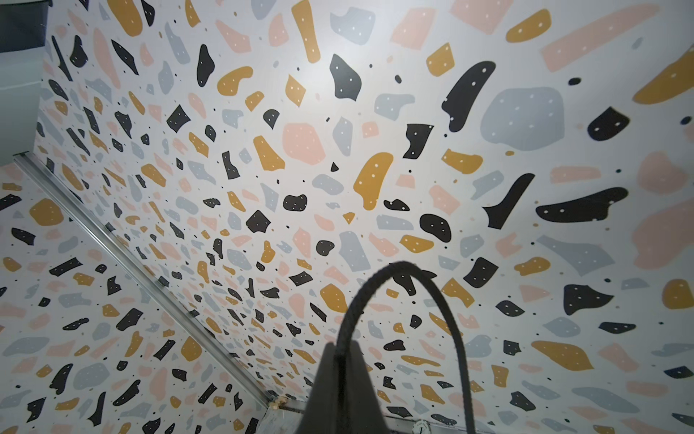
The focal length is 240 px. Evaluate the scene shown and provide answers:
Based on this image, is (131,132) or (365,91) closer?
(365,91)

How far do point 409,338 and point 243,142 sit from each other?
39.6cm

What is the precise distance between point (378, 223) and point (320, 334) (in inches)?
12.58

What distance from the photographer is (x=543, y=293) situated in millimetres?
277

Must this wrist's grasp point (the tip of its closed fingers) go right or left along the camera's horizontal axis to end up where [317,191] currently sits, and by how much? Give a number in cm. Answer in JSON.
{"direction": "left", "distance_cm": 3.3}

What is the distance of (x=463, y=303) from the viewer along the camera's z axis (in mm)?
331

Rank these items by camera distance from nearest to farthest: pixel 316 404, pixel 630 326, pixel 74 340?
pixel 316 404 < pixel 630 326 < pixel 74 340

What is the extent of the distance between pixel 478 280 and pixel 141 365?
86.2 cm

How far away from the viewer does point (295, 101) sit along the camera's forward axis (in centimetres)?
29.0

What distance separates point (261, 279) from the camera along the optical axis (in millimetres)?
509

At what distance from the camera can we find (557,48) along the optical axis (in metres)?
0.18

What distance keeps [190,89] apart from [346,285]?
36.3 centimetres

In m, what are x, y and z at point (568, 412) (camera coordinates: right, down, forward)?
(0.323, 0.263, 0.347)

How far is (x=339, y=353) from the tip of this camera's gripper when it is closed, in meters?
0.01

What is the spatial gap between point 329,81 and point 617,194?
0.918ft

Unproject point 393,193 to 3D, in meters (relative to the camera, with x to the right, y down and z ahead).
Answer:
(0.062, -0.024, 0.294)

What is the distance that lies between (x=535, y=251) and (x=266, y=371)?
78.5 centimetres

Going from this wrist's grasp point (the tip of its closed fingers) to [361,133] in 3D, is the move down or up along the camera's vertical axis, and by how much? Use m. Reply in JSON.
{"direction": "up", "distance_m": 0.136}

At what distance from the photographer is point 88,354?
23.80 inches

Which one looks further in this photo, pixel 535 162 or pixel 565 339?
pixel 565 339

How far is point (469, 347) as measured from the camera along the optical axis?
365 millimetres

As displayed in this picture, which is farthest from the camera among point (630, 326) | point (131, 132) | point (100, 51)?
point (131, 132)

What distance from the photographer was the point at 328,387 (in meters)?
0.07

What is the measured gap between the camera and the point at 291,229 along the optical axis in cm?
40.0

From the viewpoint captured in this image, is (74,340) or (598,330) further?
(74,340)

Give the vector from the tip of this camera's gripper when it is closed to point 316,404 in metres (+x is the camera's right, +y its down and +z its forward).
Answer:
(-0.006, -0.003, -0.030)

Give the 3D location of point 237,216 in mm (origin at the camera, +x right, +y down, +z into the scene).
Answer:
(-189, 3, 440)
